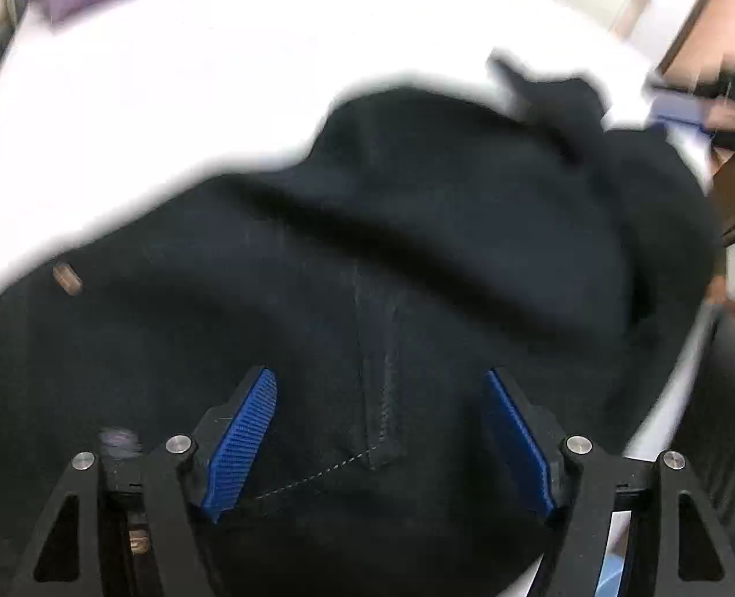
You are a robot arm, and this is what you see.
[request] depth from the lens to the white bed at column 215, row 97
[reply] About 0.230 metres
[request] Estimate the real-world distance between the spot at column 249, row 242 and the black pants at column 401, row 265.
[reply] About 0.065 metres
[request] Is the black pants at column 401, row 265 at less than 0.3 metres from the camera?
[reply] Yes
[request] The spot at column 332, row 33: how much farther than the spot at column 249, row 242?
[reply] About 0.161 metres
